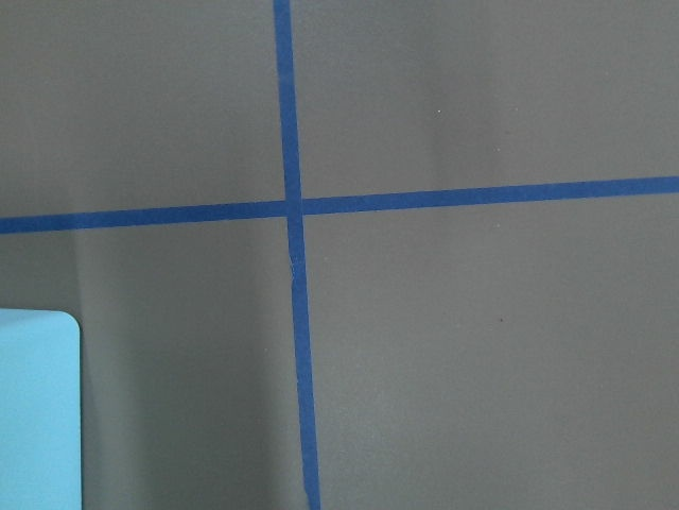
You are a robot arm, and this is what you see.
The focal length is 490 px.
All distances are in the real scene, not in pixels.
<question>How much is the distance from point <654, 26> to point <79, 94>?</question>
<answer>363 millimeters</answer>
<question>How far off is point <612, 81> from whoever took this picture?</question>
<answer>306 millimeters</answer>
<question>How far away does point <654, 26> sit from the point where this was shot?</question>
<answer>304 millimeters</answer>
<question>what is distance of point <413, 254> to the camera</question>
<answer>313 millimeters</answer>
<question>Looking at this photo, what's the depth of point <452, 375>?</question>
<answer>318 millimeters</answer>
